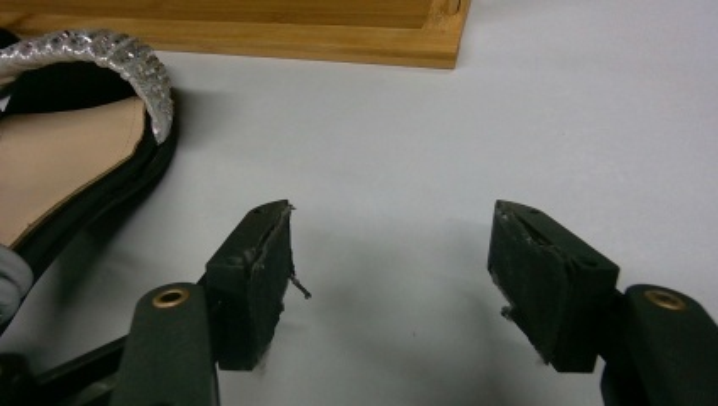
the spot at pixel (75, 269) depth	14.1 centimetres
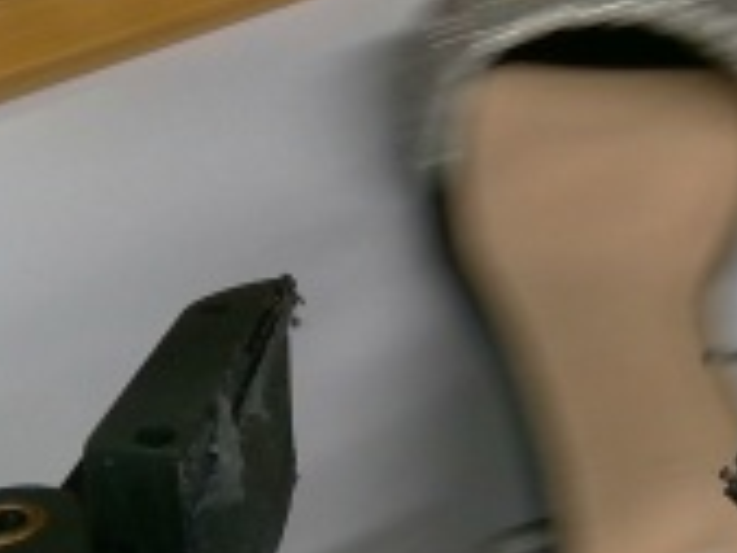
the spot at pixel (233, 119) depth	23.4 centimetres
